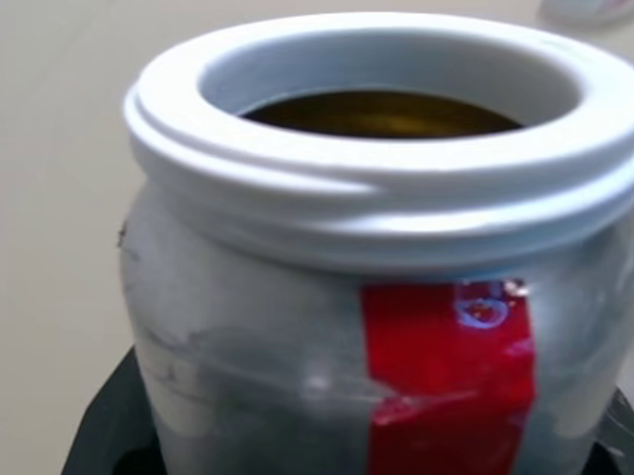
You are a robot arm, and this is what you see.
Depth-wise, the spot at pixel (117, 209) or the spot at pixel (206, 385): which comes first?
The spot at pixel (206, 385)
distance from camera to the spot at pixel (354, 453), in mm? No need to be exact.
59 millimetres
From this vantage point, how far off is the spot at pixel (312, 387), in mm? No need to be exact.
58 millimetres
For this image, determine the depth of the spot at pixel (610, 435). Report lengths in mm. No need to be exact.
77 millimetres
need distance the spot at pixel (87, 463) to the spot at pixel (354, 453)
Report lengths in mm. No need to be exact.
38 millimetres
